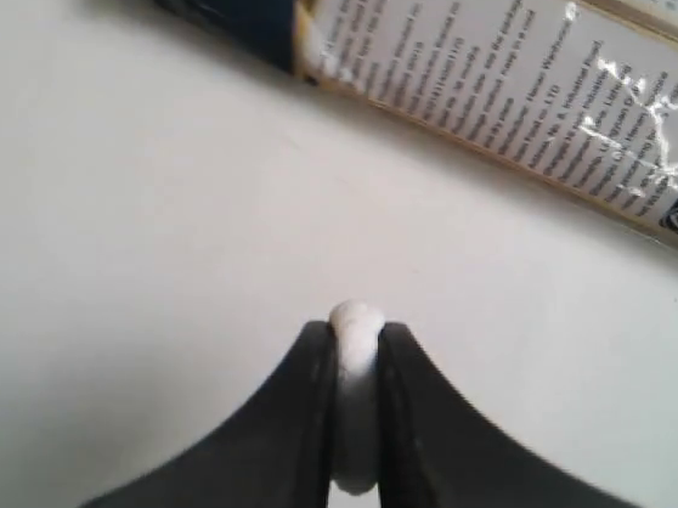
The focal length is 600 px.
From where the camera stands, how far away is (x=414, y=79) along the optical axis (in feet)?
0.531

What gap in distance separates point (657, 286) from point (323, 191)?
104 mm

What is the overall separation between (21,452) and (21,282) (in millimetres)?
55

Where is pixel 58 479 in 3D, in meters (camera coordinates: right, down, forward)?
(-0.089, 0.072, 0.198)

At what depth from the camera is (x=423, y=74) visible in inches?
6.32

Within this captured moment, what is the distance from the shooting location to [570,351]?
18.3 centimetres

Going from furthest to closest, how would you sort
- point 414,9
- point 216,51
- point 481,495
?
point 216,51 → point 414,9 → point 481,495

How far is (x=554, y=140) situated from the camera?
160 millimetres

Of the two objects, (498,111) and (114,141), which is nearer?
(498,111)

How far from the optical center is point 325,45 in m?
0.163

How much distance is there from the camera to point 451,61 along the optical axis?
0.158m

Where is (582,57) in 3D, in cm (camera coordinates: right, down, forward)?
(6.3, -5.1, 15.2)

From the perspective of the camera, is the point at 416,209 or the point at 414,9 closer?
the point at 414,9

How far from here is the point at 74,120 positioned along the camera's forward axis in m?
0.186

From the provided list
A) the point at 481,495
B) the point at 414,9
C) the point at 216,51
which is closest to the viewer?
the point at 481,495

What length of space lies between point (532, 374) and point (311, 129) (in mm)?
101

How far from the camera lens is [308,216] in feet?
0.606

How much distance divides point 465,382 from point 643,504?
64 millimetres

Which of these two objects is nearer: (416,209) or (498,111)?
(498,111)

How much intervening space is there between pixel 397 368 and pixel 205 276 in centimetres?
10.7

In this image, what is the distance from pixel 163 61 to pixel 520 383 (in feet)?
0.481

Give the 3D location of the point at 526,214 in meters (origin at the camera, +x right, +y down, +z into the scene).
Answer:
(0.057, -0.012, 0.180)

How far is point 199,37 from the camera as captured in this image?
180 mm
